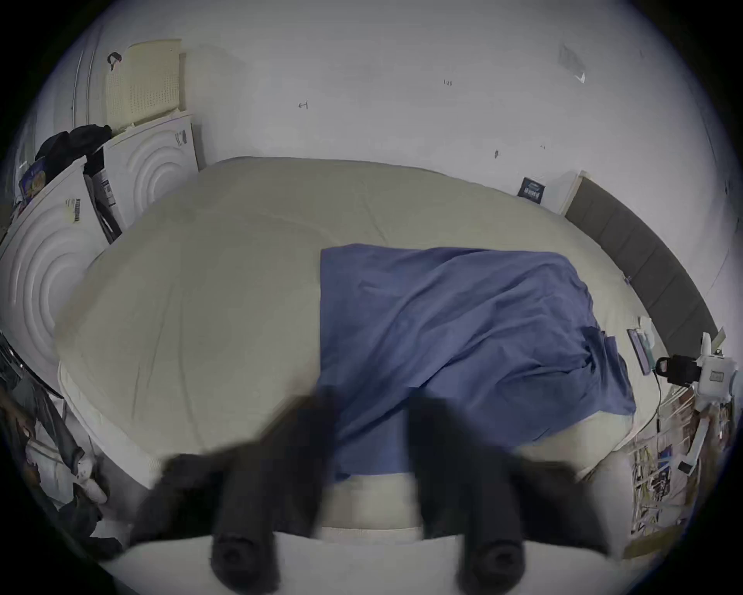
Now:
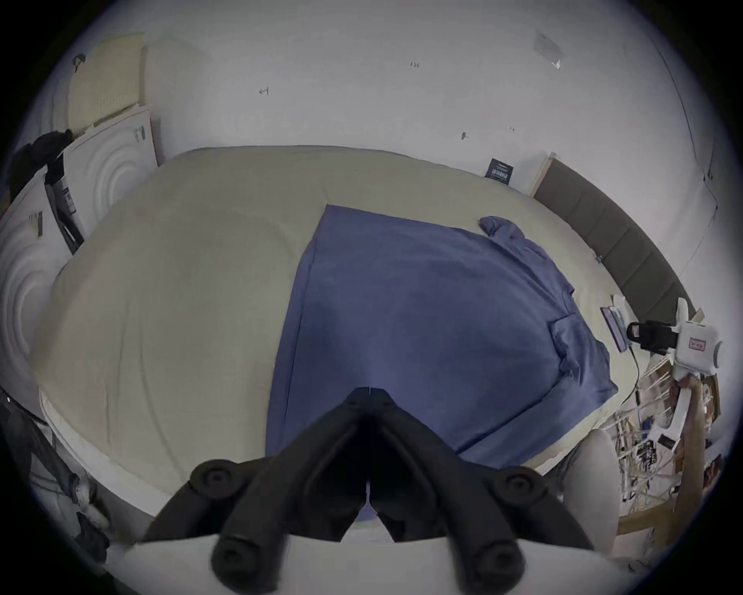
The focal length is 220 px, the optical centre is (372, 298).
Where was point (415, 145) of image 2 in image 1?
[449, 163]
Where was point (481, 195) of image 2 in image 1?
[512, 215]
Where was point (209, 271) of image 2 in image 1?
[250, 276]
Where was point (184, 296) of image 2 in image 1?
[224, 297]
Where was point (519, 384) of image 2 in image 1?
[540, 403]
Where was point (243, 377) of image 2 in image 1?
[278, 377]
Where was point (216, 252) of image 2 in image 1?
[257, 259]
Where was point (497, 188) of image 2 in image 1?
[528, 208]
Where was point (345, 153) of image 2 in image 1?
[381, 170]
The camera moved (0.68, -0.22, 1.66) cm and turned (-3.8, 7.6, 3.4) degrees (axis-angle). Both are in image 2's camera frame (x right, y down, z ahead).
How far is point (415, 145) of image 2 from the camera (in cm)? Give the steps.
Match in image 1: (449, 163)
Lens distortion: too large to triangulate
Estimated depth ≈ 89.6 cm
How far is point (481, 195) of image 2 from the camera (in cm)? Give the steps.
Match in image 1: (512, 215)
Lens distortion: too large to triangulate
Estimated depth ≈ 72.7 cm
